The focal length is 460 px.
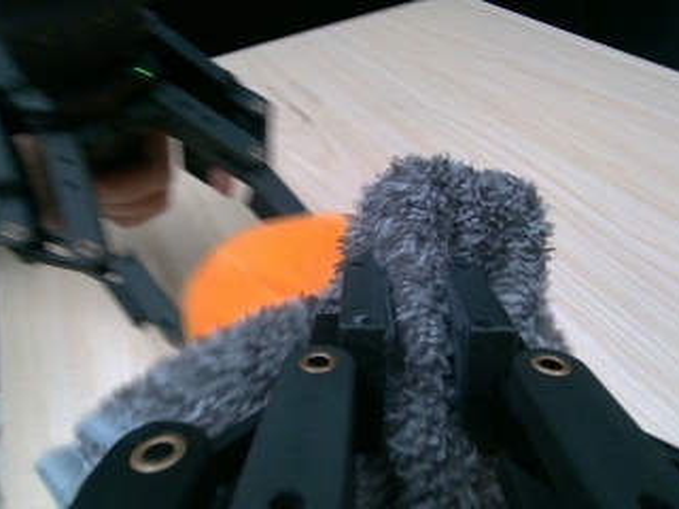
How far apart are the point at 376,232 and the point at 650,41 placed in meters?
1.759

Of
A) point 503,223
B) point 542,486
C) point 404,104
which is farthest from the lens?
point 404,104

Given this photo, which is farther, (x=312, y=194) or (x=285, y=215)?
(x=312, y=194)

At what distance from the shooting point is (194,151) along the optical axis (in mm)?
205

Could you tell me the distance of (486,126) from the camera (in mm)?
393

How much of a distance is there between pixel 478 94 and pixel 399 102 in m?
0.076

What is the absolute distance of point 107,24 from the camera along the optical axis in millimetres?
166

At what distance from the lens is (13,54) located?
0.155m

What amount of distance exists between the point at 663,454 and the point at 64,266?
168mm

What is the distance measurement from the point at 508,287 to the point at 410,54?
0.473 metres

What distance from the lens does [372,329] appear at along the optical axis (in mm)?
73

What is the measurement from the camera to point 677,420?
20.4 centimetres

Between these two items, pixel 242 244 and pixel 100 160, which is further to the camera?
pixel 100 160

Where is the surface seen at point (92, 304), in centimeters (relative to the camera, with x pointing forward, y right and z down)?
(28.9, -15.1, 3.1)

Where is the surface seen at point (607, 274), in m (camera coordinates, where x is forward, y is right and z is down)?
(0.267, 0.160, 0.012)

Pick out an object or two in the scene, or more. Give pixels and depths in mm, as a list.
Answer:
- orange plush (262, 272): 136 mm
- cloth (453, 223): 103 mm

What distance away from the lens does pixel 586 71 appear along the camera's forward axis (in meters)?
0.451

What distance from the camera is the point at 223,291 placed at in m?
0.138
